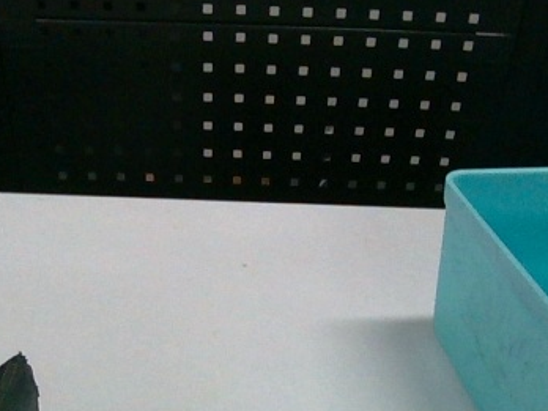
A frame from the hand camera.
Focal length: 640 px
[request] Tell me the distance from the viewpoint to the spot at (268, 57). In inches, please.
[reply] 29.6 in, roughly.
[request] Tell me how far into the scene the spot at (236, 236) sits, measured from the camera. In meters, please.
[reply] That's 0.469 m.
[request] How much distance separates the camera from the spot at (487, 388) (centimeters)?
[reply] 32.3 cm, roughly.
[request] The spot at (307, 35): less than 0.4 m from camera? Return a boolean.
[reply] false
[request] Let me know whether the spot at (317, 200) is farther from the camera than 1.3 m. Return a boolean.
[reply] false
